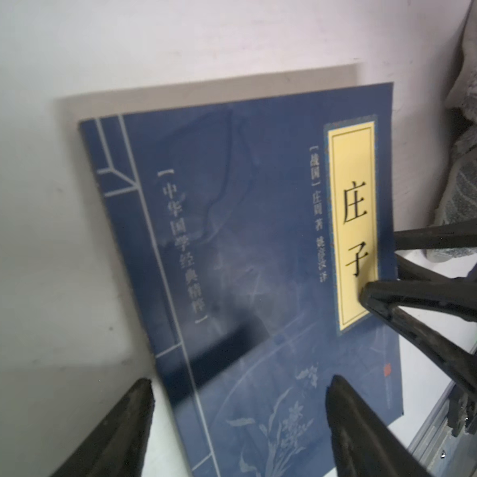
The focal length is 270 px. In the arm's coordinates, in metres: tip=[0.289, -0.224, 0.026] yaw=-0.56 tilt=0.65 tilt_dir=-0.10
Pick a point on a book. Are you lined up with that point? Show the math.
Book: pixel (247, 189)
Where the gripper would land if lowered vertically: (218, 364)
Offset right in the image ≈ 0.011 m
Offset up in the image ≈ 0.065 m
Image right, in the arm's axes = (cos(yaw), sin(yaw)) = (cos(-0.56), sin(-0.56)) = (0.847, -0.531)
Image up, in the arm's axes = (-sin(yaw), cos(yaw)) = (0.531, 0.847)
Move = offset right × image right + offset up × image up = 0.011 × (0.847, -0.531) + 0.065 × (0.531, 0.847) = (0.044, 0.049) m
New position = tip + move = (0.289, -0.224) + (0.044, 0.049) = (0.333, -0.175) m
Length of the move = √(0.044² + 0.049²) = 0.066 m
Lined up (within 0.02 m)? 0.066 ≥ 0.02, so no
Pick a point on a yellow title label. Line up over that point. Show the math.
Yellow title label: pixel (351, 141)
Where the gripper would land if lowered vertically: (218, 364)
Offset right in the image ≈ 0.064 m
Offset up in the image ≈ 0.084 m
Image right, in the arm's axes = (cos(yaw), sin(yaw)) = (cos(-0.56), sin(-0.56)) = (0.847, -0.531)
Image up, in the arm's axes = (-sin(yaw), cos(yaw)) = (0.531, 0.847)
Move = offset right × image right + offset up × image up = 0.064 × (0.847, -0.531) + 0.084 × (0.531, 0.847) = (0.099, 0.037) m
New position = tip + move = (0.289, -0.224) + (0.099, 0.037) = (0.388, -0.187) m
Length of the move = √(0.099² + 0.037²) = 0.106 m
Lined up before the move (within 0.02 m)? 0.106 ≥ 0.02, so no
